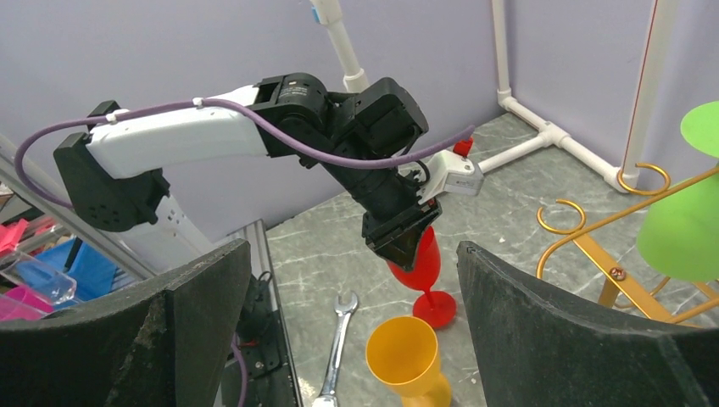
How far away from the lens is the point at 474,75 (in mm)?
884

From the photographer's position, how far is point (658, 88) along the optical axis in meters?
0.56

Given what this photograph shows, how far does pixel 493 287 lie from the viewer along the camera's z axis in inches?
4.14

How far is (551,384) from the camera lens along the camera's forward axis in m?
0.07

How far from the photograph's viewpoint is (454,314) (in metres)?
0.60

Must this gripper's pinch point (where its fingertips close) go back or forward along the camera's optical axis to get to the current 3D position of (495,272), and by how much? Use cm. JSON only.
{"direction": "back", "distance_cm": 4.3}

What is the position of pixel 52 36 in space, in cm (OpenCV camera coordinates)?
(-50.9, -26.9, 59.1)

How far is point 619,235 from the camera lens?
62.0cm

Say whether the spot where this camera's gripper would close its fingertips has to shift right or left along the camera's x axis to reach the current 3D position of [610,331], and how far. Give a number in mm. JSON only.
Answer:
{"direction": "right", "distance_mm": 45}

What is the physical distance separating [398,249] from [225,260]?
0.35 m

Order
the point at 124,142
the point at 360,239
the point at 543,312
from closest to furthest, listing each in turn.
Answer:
the point at 543,312, the point at 124,142, the point at 360,239

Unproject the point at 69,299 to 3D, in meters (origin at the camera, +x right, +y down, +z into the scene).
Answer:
(-0.611, 0.201, 0.748)

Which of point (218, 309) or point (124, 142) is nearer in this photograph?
point (218, 309)

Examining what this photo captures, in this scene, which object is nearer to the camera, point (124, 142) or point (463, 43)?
point (124, 142)

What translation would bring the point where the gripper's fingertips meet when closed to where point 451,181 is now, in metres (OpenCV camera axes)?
(0.099, -0.040, 0.252)

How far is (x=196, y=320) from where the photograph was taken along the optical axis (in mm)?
103

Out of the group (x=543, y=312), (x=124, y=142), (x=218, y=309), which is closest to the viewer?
(x=543, y=312)

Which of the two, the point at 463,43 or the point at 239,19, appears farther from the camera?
the point at 463,43

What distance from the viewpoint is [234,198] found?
872 mm

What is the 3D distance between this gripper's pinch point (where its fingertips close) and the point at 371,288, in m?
0.56

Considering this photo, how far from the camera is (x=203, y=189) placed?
83.0cm

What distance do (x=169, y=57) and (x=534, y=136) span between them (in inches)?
30.41

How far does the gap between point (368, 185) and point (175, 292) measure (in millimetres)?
319

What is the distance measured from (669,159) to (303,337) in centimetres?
69.3

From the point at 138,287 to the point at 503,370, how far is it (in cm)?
9.9

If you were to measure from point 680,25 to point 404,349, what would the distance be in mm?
576

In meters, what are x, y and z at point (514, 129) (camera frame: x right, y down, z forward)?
(0.357, -0.175, 0.883)
